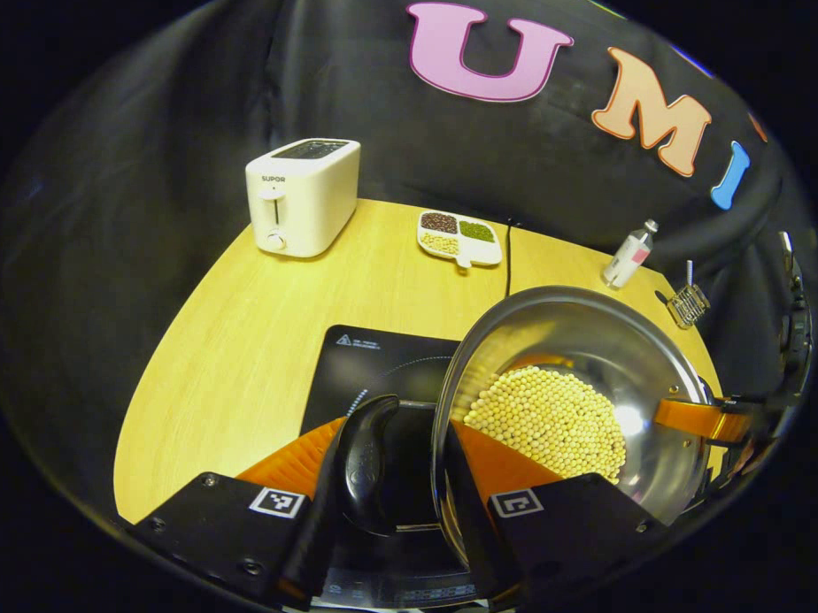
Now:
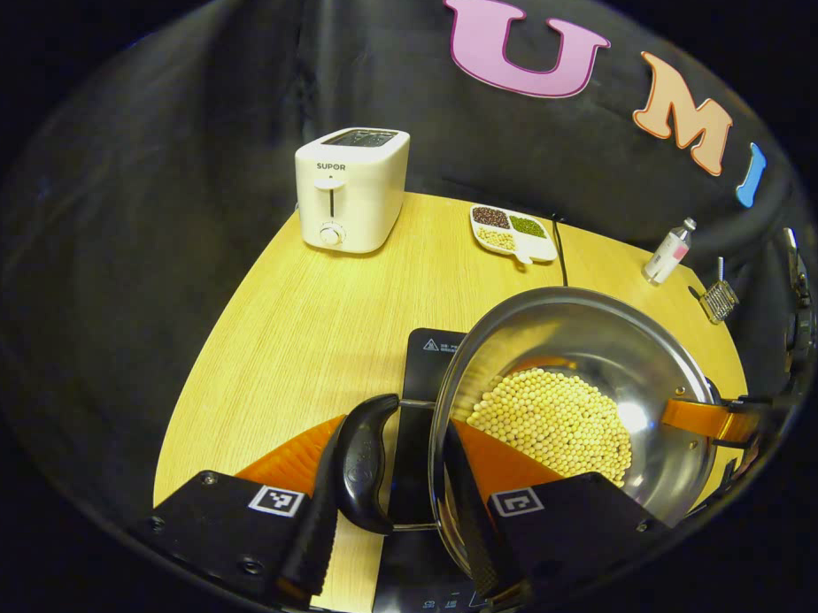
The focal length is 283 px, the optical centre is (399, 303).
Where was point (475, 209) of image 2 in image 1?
[425, 214]
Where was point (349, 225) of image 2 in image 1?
[292, 231]
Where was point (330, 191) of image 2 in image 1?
[274, 201]
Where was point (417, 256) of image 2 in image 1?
[359, 260]
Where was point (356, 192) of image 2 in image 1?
[296, 202]
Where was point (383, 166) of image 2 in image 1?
[321, 178]
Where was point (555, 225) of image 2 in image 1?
[509, 229]
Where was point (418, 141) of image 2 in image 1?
[374, 149]
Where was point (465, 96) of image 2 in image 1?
[422, 103]
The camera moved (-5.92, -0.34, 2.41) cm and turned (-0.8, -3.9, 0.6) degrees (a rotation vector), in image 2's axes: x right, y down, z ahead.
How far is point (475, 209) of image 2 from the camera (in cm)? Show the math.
Same point in image 1: (425, 214)
Lens distortion: too large to triangulate
Estimated depth ≈ 49.8 cm
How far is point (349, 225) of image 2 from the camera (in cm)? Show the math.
Same point in image 1: (292, 231)
Lens distortion: too large to triangulate
Estimated depth ≈ 33.8 cm
